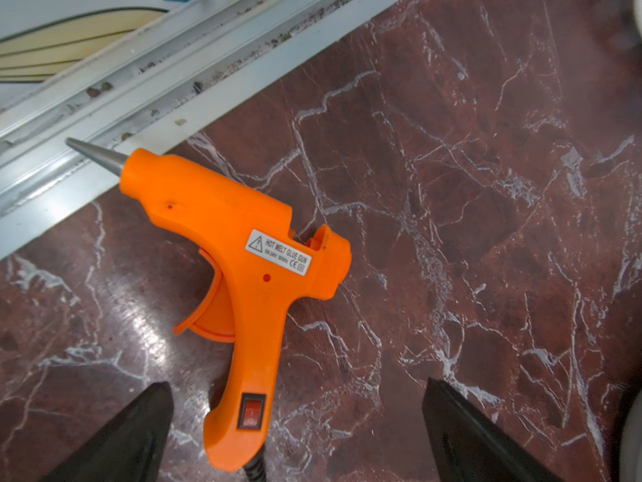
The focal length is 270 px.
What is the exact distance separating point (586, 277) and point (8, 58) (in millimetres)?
358

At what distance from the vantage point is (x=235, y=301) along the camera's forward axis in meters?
0.113

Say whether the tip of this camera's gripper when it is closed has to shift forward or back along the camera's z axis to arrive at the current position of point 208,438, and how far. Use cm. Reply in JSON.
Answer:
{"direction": "forward", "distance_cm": 1.8}

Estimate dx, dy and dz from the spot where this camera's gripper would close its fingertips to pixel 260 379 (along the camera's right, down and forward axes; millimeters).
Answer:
(-18, 6, 20)

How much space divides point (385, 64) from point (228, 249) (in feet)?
0.414

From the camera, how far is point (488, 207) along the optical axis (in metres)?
0.174

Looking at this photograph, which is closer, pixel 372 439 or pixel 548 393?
pixel 372 439

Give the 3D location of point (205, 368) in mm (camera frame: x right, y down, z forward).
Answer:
(-57, 59, 129)

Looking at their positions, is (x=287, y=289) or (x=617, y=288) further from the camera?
(x=617, y=288)

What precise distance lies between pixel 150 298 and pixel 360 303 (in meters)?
0.107

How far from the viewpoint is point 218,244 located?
0.109 m

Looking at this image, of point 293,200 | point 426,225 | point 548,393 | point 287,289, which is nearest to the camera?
point 287,289

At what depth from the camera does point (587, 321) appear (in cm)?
19.9

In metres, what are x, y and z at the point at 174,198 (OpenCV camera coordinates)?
(-0.059, -0.016, 0.103)

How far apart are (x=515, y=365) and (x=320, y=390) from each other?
0.129 m

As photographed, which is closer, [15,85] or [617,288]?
[15,85]

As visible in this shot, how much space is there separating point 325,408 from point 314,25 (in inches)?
7.64

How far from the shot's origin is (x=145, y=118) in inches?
5.28

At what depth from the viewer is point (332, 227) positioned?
145 mm

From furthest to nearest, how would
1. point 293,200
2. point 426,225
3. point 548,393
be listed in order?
point 548,393 → point 426,225 → point 293,200

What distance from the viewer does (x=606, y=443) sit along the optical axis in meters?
0.208

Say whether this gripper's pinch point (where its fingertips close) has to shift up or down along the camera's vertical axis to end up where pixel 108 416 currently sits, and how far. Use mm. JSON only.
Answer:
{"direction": "down", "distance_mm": 26}

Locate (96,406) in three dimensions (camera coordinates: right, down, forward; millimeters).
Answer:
(-103, 71, 115)

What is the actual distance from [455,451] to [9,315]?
0.581ft

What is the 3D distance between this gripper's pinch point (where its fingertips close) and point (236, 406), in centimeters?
3.7

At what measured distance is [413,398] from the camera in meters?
0.164

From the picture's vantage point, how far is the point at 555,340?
0.192 m
